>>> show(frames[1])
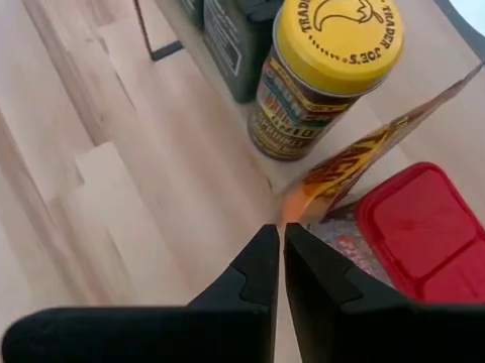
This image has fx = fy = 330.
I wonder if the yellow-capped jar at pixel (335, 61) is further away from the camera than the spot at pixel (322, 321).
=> Yes
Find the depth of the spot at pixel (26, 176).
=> About 0.345 m
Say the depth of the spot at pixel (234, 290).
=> About 0.063 m
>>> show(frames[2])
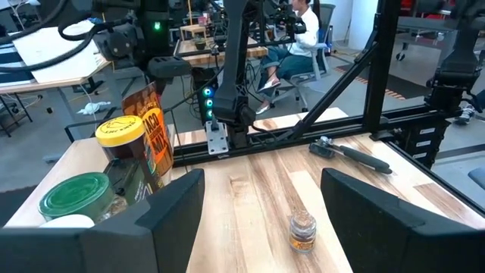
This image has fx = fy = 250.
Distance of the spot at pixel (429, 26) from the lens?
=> About 2.905 m
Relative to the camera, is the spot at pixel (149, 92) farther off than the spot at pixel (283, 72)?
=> No
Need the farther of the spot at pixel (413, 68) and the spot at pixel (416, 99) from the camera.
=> The spot at pixel (413, 68)
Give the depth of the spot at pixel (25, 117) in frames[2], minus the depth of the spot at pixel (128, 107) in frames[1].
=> 3.195 m
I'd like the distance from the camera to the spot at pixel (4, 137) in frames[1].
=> About 0.352 m
